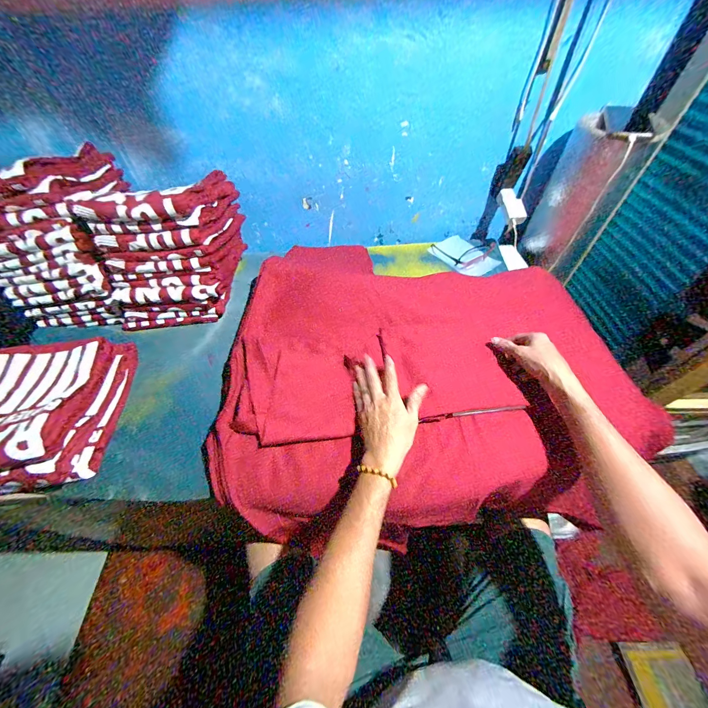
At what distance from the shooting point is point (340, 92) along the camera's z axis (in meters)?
0.646

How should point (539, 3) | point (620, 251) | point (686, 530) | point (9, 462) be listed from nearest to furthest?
point (686, 530) → point (9, 462) → point (539, 3) → point (620, 251)

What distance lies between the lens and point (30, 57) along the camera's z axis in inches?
22.43

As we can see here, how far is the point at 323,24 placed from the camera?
564mm

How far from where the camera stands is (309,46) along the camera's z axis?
0.586 metres

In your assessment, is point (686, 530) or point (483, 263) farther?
point (483, 263)

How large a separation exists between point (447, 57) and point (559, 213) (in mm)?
439

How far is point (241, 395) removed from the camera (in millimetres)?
508

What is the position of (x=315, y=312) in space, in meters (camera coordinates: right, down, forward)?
(-0.081, -0.087, 0.629)

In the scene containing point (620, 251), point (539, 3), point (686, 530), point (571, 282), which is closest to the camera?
point (686, 530)

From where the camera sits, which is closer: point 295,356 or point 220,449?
point 220,449

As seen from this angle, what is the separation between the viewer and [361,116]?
2.230ft

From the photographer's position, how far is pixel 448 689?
1.134ft

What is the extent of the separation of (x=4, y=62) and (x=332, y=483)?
0.986 meters

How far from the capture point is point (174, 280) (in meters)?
0.635

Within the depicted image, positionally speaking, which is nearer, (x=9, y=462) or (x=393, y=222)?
(x=9, y=462)

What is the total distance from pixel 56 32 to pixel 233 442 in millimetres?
827

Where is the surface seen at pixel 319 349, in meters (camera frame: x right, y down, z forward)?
(-0.067, -0.008, 0.585)

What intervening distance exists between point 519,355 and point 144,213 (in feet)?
2.329

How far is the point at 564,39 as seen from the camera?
60.4cm

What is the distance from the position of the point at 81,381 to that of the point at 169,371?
13.7 centimetres

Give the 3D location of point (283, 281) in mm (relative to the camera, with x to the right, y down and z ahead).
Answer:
(-159, -163, 676)

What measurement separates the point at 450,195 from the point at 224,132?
57.5cm
